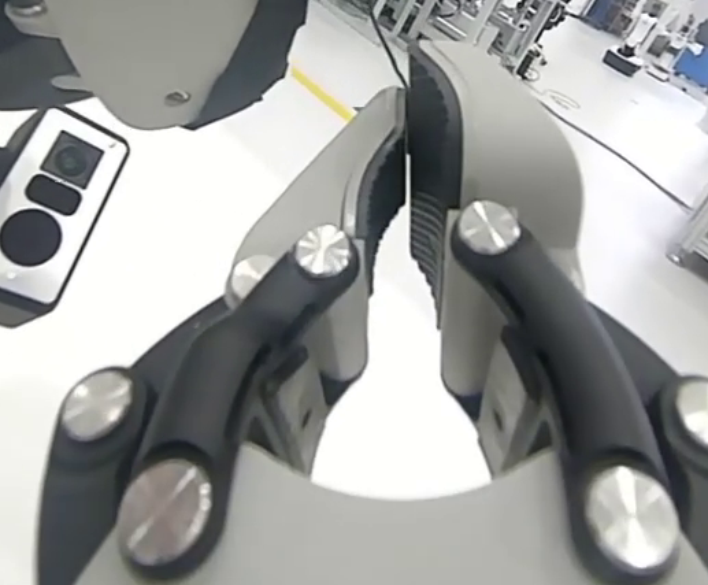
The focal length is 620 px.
### In this picture, how far from the camera is the spot at (388, 313) in centimetres? Answer in JSON.
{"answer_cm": 61}

### Depth estimate for the spot at (694, 352), please. (in centimetres) Answer in JSON.
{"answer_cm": 242}

### how far apart the spot at (270, 565) and the spot at (280, 137)
(in centimetres) Answer in JSON.
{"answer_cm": 232}

### 160 cm: is the spot at (280, 137) farther than that from the camera? Answer in JSON.
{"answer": true}

### Work out how far the spot at (522, 29) is from the camera's viewpoint. (in centimetres) Answer in JSON.
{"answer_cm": 432}

### Along the viewing direction, how far away is the spot at (501, 29) in centimetres? Answer in JSON.
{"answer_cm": 422}

